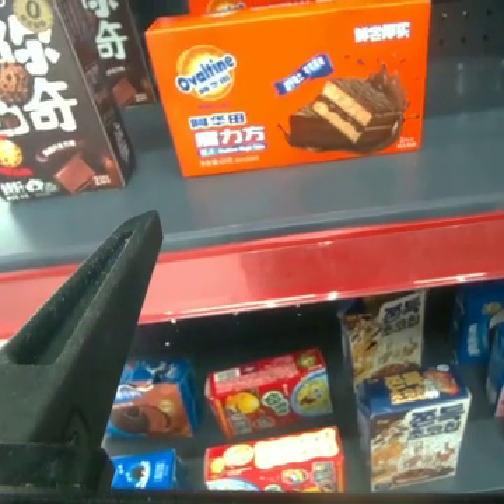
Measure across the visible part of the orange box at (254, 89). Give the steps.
True size ≈ 17.2 cm
Edge pixels: (162, 99), (424, 71)
Size in pixels = √((424 − 162)² + (99 − 71)²) = 263 px
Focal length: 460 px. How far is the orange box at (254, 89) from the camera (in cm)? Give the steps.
Depth = focal length × true size / size in pixels = 460 × 17.2 / 263 = 30.1 cm
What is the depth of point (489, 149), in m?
0.337
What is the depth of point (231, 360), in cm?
67.0
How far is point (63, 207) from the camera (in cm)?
32.1
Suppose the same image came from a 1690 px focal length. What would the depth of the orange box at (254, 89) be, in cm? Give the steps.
Depth = focal length × true size / size in pixels = 1690 × 17.2 / 263 = 110.5 cm
